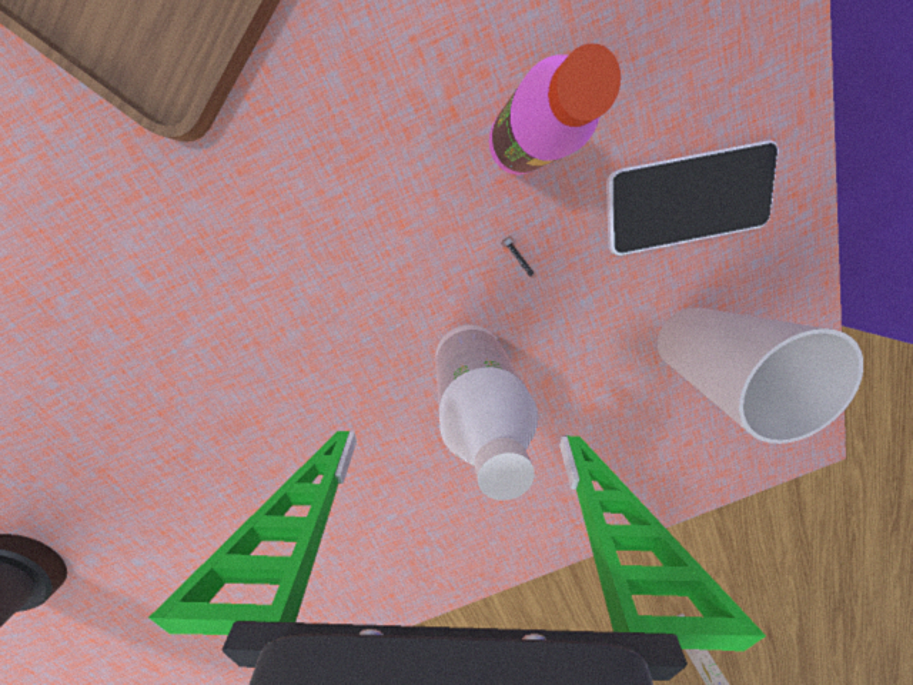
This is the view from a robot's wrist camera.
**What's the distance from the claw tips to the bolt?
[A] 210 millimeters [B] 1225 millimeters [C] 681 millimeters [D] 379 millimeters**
[A] 210 millimeters

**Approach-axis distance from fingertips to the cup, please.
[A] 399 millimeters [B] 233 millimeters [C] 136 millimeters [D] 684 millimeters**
[C] 136 millimeters

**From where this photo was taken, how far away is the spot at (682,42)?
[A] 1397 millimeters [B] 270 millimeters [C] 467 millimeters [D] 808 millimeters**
[B] 270 millimeters

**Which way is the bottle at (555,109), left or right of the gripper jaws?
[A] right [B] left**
[A] right

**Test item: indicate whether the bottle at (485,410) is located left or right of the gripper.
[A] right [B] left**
[A] right

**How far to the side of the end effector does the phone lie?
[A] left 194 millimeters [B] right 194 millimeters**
[B] right 194 millimeters

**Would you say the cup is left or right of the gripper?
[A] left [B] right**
[B] right

